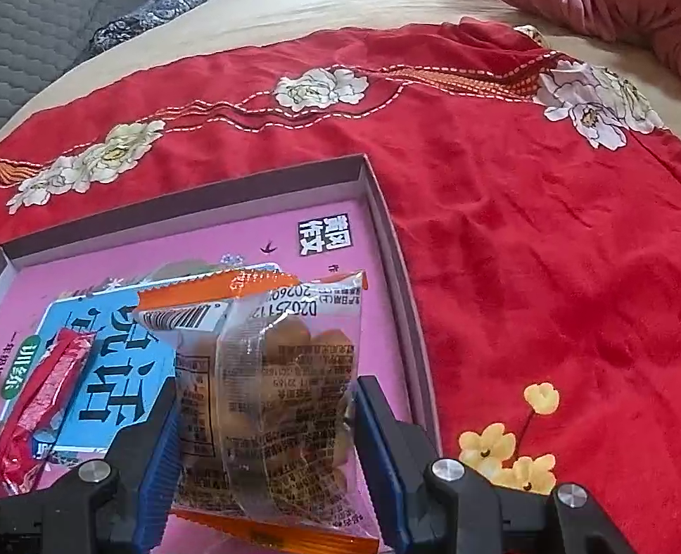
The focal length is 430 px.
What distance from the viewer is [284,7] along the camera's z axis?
2.568 feet

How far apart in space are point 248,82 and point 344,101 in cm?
13.8

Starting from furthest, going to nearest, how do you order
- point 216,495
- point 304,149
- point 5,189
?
point 5,189 > point 304,149 > point 216,495

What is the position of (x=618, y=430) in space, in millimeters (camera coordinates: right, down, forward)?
(118, 62, 145)

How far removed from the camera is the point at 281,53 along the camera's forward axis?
50.2 centimetres

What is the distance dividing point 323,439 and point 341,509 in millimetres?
22

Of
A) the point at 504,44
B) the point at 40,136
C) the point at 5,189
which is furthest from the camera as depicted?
the point at 40,136

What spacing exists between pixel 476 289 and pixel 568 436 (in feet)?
0.28

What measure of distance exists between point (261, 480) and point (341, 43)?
1.694 feet

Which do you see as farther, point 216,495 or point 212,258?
point 212,258

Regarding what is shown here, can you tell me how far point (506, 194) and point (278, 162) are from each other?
16.7cm

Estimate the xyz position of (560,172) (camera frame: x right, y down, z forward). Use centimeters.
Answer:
(15.3, -6.9, 26.3)

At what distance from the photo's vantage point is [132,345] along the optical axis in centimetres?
21.2

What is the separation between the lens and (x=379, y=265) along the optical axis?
22.8 cm

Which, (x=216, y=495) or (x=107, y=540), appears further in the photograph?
(x=216, y=495)

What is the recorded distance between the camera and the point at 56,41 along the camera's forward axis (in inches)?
34.01

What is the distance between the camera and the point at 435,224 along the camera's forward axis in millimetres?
237

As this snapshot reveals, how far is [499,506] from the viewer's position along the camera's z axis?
0.07 metres

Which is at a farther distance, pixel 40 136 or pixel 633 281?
pixel 40 136

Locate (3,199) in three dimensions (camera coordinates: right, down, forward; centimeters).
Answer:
(-39.2, -9.3, 38.8)

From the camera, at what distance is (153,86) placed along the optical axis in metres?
0.51

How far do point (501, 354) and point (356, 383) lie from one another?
0.320ft

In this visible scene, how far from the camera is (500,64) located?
1.164 feet
